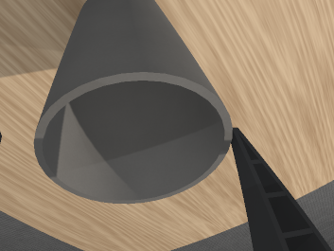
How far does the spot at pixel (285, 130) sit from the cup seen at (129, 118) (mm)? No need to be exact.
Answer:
176 mm
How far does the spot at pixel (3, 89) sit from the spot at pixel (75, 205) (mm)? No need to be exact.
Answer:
163 mm
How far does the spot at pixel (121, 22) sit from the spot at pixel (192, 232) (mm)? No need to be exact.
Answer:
349 mm
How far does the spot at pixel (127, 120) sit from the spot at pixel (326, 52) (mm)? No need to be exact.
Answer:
165 mm
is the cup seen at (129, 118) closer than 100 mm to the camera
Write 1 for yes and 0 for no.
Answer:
0
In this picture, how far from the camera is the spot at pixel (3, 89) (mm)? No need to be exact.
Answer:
197 mm
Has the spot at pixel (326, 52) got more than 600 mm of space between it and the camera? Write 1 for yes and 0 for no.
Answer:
0
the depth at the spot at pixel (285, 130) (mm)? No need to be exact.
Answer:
282 mm
